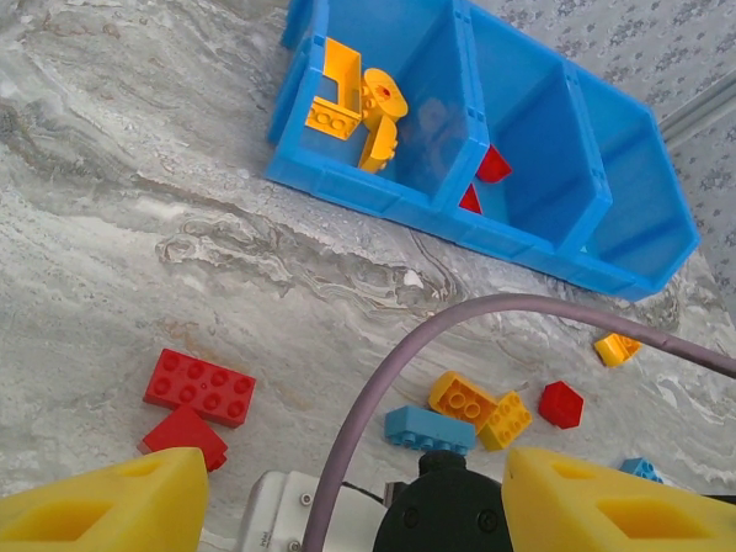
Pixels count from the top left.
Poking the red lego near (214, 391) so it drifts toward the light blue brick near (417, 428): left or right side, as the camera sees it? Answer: Left
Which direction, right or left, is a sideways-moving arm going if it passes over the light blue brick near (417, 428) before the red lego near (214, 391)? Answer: Left
